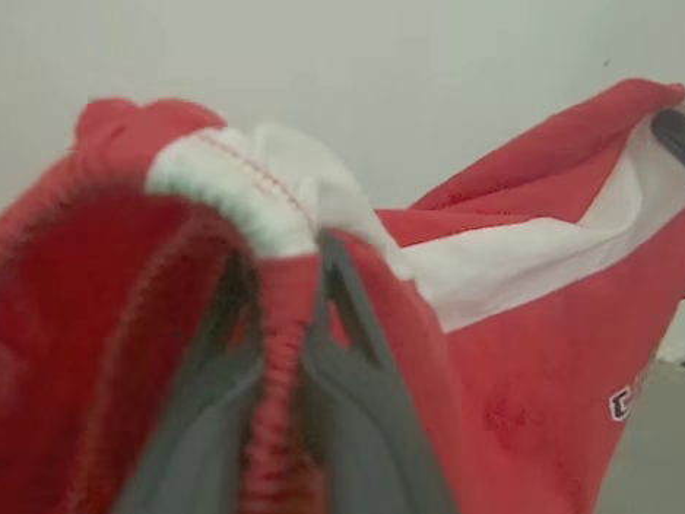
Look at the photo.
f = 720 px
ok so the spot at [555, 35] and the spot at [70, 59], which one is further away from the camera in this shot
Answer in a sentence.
Depth comparison of the spot at [555, 35] and the spot at [70, 59]: the farther is the spot at [555, 35].
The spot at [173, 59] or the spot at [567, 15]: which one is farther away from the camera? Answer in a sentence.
Depth comparison of the spot at [173, 59] and the spot at [567, 15]: the farther is the spot at [567, 15].
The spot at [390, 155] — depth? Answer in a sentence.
The camera is separated from the spot at [390, 155] by 41.6 cm.
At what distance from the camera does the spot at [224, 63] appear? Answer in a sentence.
Seen from the camera, the spot at [224, 63] lies at a depth of 30.3 cm.
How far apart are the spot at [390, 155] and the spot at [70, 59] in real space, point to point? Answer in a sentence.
A straight line from the spot at [390, 155] to the spot at [70, 59] would be 20.7 cm long.
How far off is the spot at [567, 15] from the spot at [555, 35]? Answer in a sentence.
The direct distance between the spot at [555, 35] and the spot at [567, 15] works out to 1.4 cm.
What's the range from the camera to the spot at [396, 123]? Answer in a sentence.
In this image, the depth of the spot at [396, 123] is roughly 40.4 cm.
